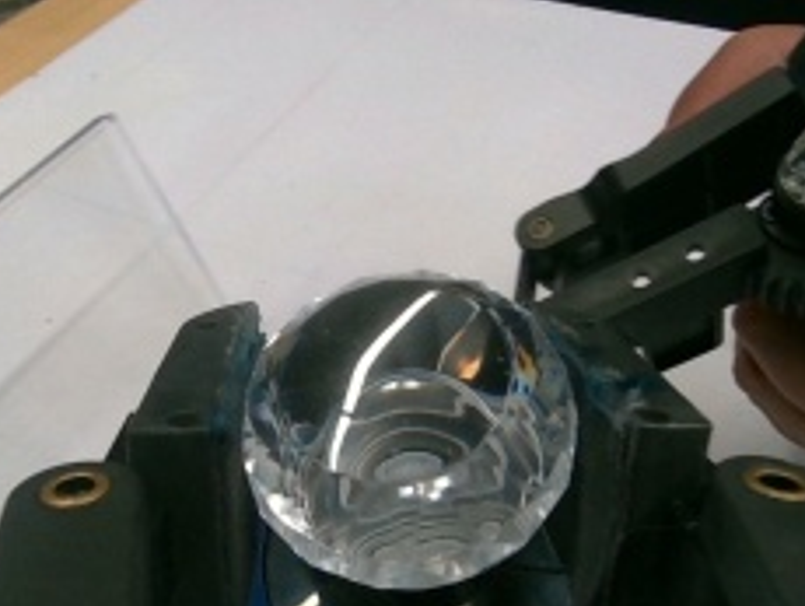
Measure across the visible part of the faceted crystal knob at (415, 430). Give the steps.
Actual span ≈ 3.9 cm
Endpoints: (246, 430), (572, 430)
Span in pixels = 572 − 246 = 326 px
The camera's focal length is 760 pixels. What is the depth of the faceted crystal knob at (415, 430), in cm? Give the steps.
Depth = focal length × actual span ÷ span in pixels = 760 × 3.9 ÷ 326 = 9.1 cm
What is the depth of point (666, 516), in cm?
8.5
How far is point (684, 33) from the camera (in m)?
0.430
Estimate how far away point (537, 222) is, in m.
0.152
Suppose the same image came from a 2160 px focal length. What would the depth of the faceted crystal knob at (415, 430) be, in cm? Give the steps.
Depth = focal length × actual span ÷ span in pixels = 2160 × 3.9 ÷ 326 = 25.8 cm
